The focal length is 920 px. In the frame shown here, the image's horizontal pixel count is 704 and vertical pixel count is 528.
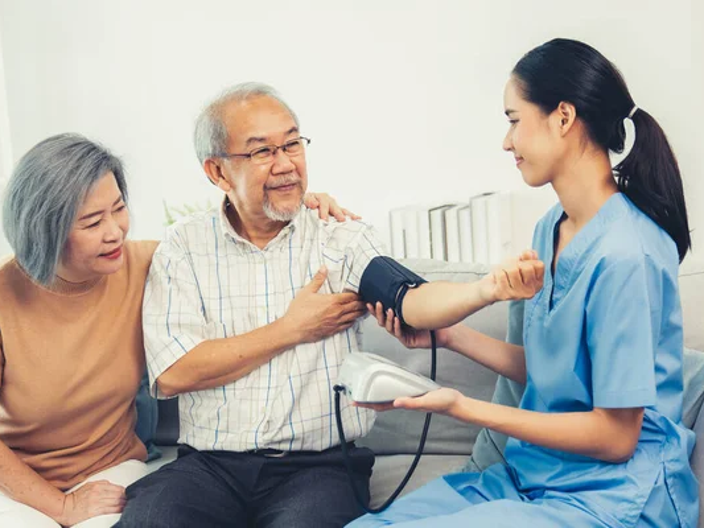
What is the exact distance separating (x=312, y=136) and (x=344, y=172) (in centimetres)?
19

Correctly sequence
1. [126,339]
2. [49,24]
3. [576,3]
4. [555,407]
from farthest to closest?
1. [49,24]
2. [576,3]
3. [126,339]
4. [555,407]

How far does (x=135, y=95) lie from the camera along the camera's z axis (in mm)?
3859

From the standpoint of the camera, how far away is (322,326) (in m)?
1.78

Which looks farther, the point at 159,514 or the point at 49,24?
the point at 49,24

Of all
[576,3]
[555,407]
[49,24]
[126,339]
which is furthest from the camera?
[49,24]

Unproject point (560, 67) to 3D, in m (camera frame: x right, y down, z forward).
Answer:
(0.34, -0.32, 1.51)

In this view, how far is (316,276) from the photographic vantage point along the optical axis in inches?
72.1

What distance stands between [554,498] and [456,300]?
0.37 m

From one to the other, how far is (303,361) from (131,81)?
2.40 m

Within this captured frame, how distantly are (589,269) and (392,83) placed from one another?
2174 millimetres

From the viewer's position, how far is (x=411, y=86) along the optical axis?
137 inches

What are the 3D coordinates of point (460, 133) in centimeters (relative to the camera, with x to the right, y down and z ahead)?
(40, -48, 342)

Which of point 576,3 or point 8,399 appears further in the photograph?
point 576,3

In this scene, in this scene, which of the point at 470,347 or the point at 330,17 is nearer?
the point at 470,347

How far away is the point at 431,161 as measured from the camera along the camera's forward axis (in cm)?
349

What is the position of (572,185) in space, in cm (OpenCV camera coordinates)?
(37, -13, 156)

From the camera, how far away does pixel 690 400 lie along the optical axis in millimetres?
1687

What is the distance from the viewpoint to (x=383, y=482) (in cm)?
200

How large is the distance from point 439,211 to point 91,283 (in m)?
1.52

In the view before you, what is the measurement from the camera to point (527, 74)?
5.10ft

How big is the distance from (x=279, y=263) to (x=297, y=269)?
4 centimetres

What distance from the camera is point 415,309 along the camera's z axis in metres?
1.69
